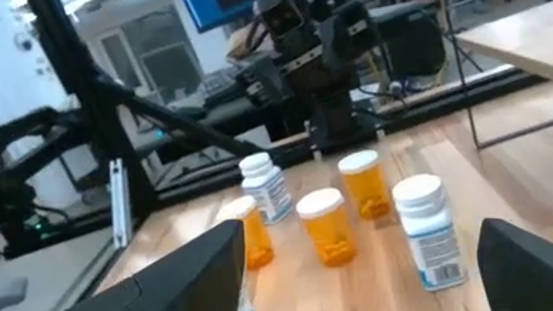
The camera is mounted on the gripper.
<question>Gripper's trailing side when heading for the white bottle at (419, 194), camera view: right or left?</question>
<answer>left</answer>
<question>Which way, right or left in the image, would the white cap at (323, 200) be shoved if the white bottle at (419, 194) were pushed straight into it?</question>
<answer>left</answer>
